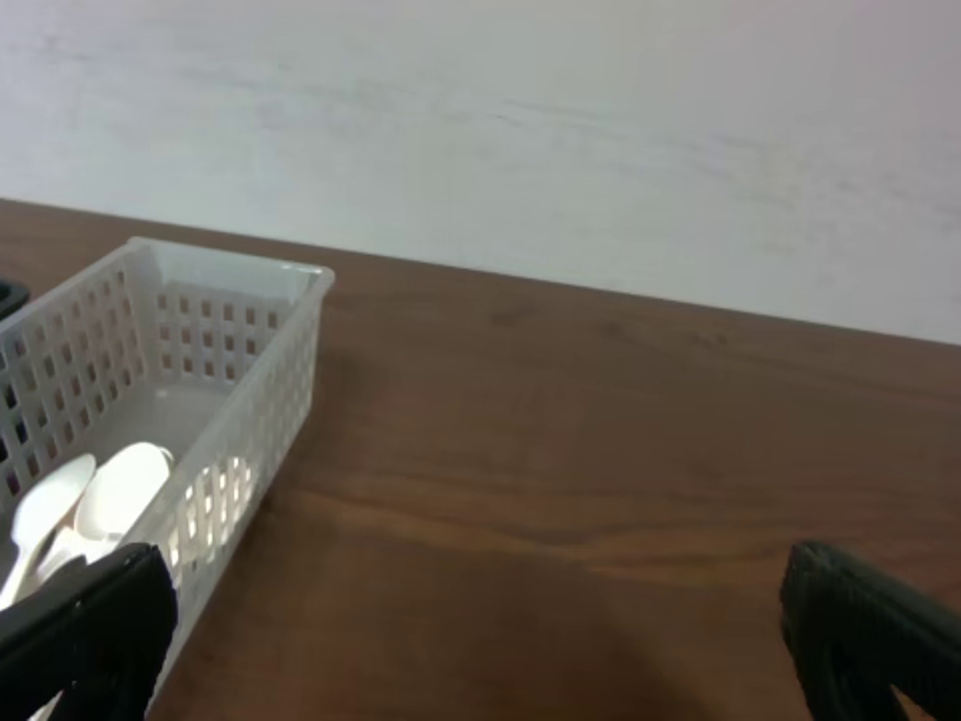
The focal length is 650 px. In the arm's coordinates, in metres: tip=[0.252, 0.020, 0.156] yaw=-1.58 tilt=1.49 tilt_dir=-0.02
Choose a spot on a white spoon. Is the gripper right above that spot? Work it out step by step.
White spoon: pixel (55, 493)
Going straight down, the gripper lands: below the image
Offset right in the image ≈ -0.174 m
Offset up in the image ≈ 0.159 m
Image right, in the arm's axes = (cos(yaw), sin(yaw)) = (cos(-1.58), sin(-1.58)) = (-0.009, -1.000)
Image up, in the arm's axes = (-sin(yaw), cos(yaw)) = (1.000, -0.009)
Move = offset right * image right + offset up * image up = -0.174 * (-0.009, -1.000) + 0.159 * (1.000, -0.009) = (0.161, 0.173) m
Goal = tip + move = (0.252, 0.020) + (0.161, 0.173) = (0.413, 0.193) m
Distance to move = sqrt(0.161^2 + 0.173^2) = 0.236 m
Lined up (within 0.02 m)? 0.236 >= 0.02, so no
